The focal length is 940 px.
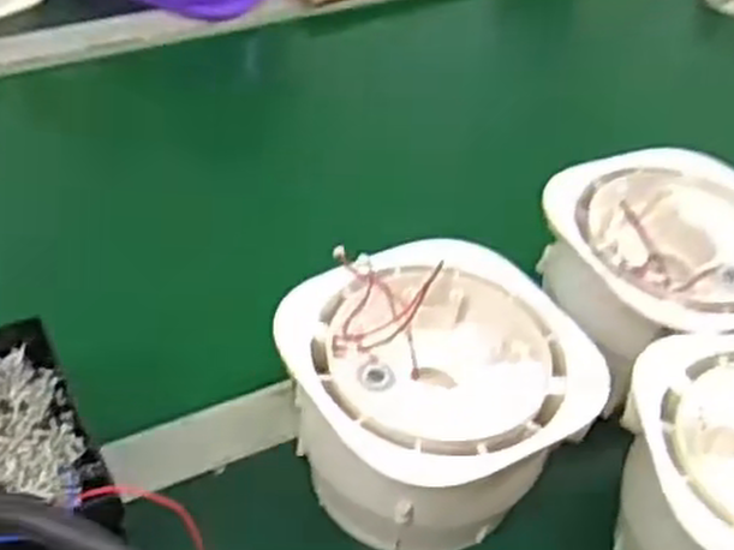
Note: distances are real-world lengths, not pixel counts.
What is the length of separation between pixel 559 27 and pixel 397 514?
76.1cm

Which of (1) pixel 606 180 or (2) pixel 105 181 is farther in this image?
(2) pixel 105 181

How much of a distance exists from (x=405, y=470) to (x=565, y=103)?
2.392 feet

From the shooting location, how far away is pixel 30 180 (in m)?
1.054

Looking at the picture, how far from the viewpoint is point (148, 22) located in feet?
2.775

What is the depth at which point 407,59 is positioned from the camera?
1.094m

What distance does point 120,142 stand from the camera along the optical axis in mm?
1096

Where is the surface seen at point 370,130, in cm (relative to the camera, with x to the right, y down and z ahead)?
(0.4, -16.9, 111.9)

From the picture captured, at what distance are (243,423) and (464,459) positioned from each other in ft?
0.481

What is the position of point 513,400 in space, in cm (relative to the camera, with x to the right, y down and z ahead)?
(6.9, 6.0, 44.4)

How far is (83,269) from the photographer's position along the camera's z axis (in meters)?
1.108

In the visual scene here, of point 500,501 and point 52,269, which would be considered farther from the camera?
point 52,269

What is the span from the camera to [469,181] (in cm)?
110.1

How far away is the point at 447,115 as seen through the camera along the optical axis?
109.6 centimetres

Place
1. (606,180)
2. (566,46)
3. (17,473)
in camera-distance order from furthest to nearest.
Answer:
(566,46) > (606,180) > (17,473)

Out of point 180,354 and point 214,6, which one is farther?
point 180,354

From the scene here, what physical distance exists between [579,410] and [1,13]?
668 mm

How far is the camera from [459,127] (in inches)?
43.10

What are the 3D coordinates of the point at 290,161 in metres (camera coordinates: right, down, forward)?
(-0.092, -0.135, 1.133)

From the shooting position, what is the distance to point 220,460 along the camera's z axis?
0.502m

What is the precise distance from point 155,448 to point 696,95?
2.502 ft

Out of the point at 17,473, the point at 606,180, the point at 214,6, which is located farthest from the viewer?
the point at 214,6

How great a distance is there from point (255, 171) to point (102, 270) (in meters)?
0.218
